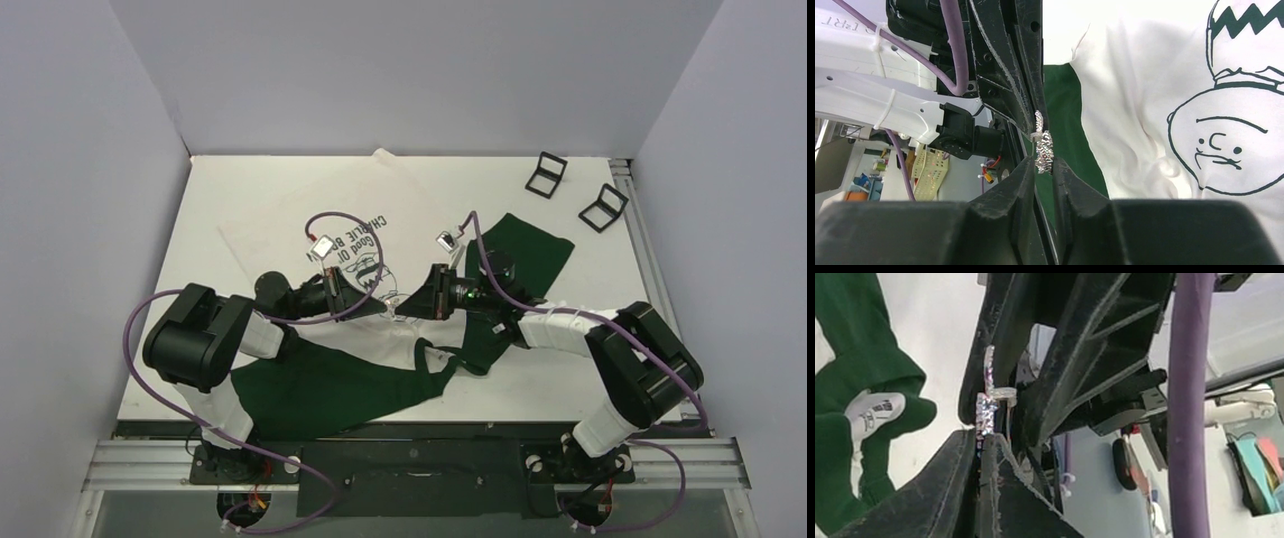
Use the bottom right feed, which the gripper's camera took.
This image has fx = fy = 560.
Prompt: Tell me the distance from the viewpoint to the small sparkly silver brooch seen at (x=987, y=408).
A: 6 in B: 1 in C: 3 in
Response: A: 6 in

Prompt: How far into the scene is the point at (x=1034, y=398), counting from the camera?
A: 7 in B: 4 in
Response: A: 7 in

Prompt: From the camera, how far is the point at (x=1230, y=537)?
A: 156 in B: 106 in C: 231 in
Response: B: 106 in

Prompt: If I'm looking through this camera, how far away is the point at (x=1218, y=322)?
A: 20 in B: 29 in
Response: A: 20 in

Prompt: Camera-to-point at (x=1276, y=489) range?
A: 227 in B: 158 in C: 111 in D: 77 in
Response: C: 111 in

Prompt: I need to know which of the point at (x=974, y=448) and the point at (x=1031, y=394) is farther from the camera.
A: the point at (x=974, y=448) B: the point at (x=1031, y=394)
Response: B: the point at (x=1031, y=394)

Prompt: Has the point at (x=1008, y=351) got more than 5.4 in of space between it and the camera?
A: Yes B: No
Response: A: Yes

